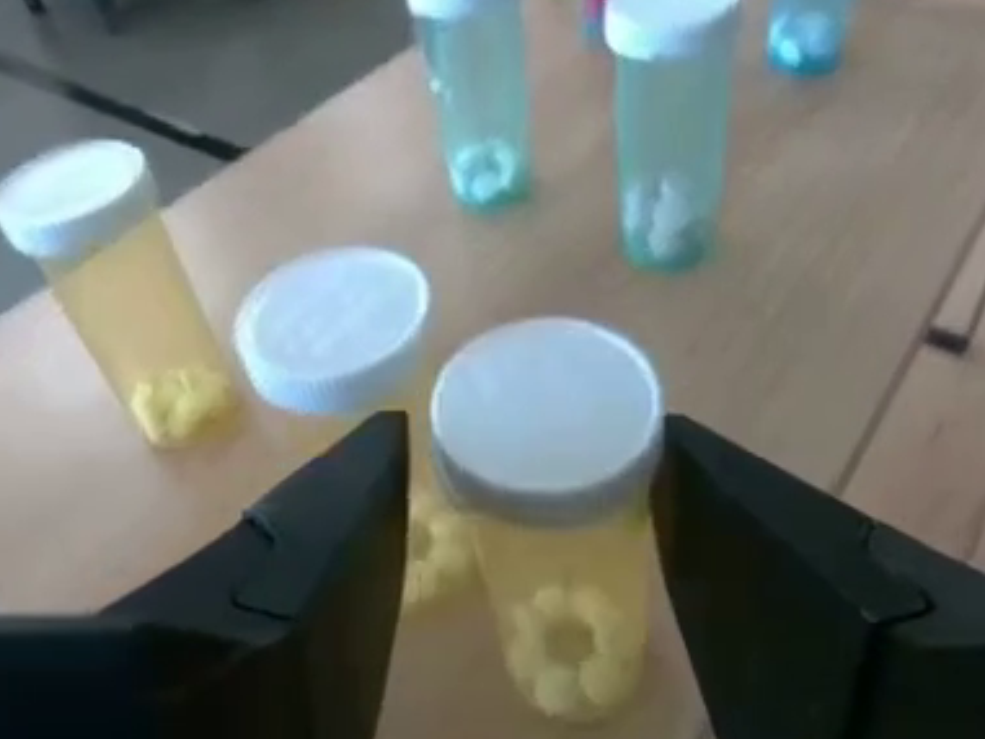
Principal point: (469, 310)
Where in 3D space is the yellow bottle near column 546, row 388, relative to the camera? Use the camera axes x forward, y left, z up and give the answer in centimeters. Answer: (9.5, -0.9, -0.9)
